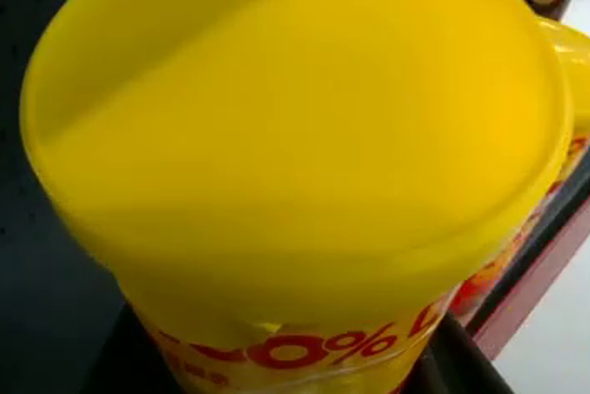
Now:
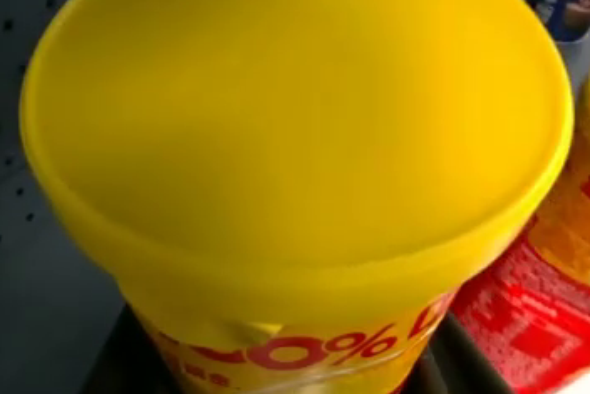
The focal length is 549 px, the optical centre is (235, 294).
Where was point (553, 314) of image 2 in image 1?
hidden
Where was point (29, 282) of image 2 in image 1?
[56, 251]
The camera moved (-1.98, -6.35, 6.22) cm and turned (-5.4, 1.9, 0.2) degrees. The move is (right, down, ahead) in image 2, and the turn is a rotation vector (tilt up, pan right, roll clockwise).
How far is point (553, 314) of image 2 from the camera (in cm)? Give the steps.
In image 1: hidden, so can't triangulate
Estimated depth ≈ 19.1 cm
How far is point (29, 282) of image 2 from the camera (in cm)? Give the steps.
In image 1: (56, 251)
Lens distortion: small
Corrected for the turn = (56, 251) rotated by (5.4, -1.9, -0.2) degrees = (33, 198)
Parallax in y = 198 - 282 = -84 px
Pixels from centre = 198 - 294 = -96 px
Depth = (focal length * move down - pixels from centre * move ahead) / parallax = (549 * (-6.35) - (-96) * 6.22) / (-84) = (-3486.15 - (-597.12)) / (-84) = -2889.03 / (-84) = 34.4 cm
